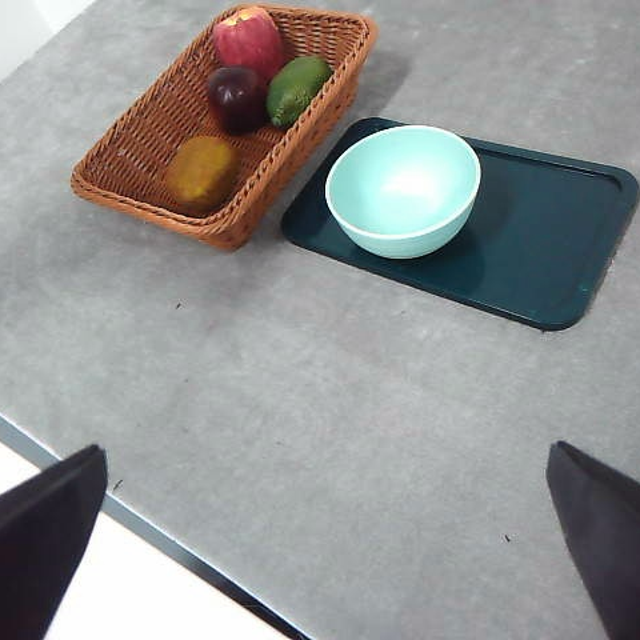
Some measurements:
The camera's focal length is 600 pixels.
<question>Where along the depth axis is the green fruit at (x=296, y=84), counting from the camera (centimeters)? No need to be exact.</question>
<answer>Approx. 56 cm.</answer>
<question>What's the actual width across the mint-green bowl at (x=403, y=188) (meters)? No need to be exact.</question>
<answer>Approx. 0.12 m.</answer>
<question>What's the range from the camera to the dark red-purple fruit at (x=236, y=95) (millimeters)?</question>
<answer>Approx. 576 mm.</answer>
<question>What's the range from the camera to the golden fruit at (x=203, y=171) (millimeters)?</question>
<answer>Approx. 530 mm.</answer>
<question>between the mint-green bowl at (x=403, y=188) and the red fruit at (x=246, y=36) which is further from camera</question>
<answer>The red fruit.</answer>
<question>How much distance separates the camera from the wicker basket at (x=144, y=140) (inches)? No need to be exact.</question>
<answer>Approx. 24 in.</answer>
